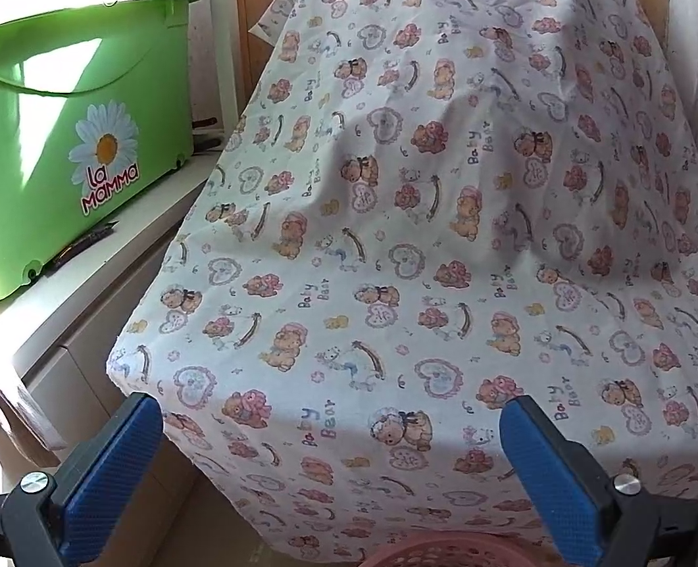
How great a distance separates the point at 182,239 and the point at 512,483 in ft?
1.21

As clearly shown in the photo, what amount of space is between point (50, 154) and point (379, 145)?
0.32 m

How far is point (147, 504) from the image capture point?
45.3cm

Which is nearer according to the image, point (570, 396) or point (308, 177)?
point (570, 396)

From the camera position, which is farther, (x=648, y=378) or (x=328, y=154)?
(x=328, y=154)

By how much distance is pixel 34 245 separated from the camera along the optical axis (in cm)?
30.8

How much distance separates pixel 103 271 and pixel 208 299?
12.6 cm

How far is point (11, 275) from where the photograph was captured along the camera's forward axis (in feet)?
0.94

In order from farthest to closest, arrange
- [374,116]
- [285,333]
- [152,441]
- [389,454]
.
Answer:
[374,116] → [285,333] → [389,454] → [152,441]

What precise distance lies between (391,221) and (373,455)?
0.714 feet

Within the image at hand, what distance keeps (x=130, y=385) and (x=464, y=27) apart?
1.445 ft

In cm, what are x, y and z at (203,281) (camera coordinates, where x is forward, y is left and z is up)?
(34.8, 13.1, 0.1)

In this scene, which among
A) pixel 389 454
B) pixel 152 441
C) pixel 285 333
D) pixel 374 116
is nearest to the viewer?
pixel 152 441

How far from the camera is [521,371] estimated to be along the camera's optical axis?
268mm

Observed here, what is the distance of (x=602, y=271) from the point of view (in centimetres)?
34.8

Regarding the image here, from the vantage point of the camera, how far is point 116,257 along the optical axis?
36.4cm

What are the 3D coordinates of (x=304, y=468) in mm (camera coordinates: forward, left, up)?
(275, 31, -136)

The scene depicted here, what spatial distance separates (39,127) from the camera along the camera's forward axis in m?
0.27

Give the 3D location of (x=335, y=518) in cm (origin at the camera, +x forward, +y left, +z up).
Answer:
(35.6, 1.1, -23.5)

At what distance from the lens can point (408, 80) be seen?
357 mm

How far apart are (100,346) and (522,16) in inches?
22.81

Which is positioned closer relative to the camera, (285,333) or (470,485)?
(470,485)

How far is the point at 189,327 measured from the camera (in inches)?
11.98
